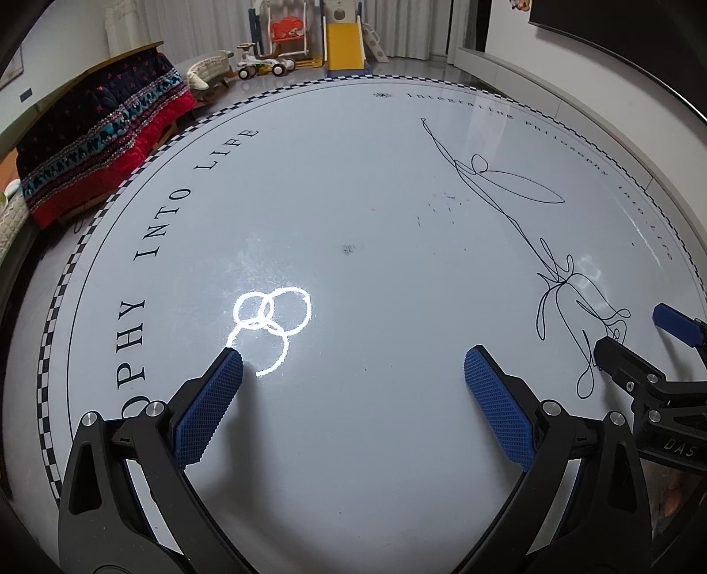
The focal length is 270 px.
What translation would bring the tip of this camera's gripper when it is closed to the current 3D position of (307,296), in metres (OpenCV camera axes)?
(-0.023, -0.027, 0.003)

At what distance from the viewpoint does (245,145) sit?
0.226m

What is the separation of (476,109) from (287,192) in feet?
1.005

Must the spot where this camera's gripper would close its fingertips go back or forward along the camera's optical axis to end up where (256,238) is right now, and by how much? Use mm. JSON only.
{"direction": "forward", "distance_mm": 25}

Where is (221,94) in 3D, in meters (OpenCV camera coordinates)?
(-1.143, -1.595, 1.720)

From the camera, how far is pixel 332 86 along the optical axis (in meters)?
0.334

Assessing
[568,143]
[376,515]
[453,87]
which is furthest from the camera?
[453,87]

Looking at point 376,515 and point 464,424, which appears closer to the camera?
point 376,515

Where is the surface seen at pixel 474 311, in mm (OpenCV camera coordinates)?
(60, 15, 128)

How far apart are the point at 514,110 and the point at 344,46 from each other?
2294 mm

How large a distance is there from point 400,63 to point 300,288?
3177 mm

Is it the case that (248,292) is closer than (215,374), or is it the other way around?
(215,374)

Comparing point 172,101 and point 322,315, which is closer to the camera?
point 322,315

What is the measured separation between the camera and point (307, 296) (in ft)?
0.437

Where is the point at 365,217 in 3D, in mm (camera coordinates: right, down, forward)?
(6, -40, 165)

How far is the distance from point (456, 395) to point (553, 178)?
242 millimetres

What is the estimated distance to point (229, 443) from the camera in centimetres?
9.2

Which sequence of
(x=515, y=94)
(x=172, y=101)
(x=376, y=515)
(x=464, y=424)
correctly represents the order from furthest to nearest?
(x=515, y=94) > (x=172, y=101) > (x=464, y=424) > (x=376, y=515)

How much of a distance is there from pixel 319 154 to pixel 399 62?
10.133ft

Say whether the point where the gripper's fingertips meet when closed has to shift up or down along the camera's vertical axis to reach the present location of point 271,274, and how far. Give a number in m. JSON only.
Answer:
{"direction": "up", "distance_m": 0.039}

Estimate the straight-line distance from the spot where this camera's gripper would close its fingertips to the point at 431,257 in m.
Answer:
0.066

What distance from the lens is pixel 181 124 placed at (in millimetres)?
1313

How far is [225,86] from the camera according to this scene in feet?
6.245

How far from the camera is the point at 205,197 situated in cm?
18.1

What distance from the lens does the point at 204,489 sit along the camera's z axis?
0.078 m

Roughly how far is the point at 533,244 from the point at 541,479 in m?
0.156

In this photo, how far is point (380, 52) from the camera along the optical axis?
2105 mm
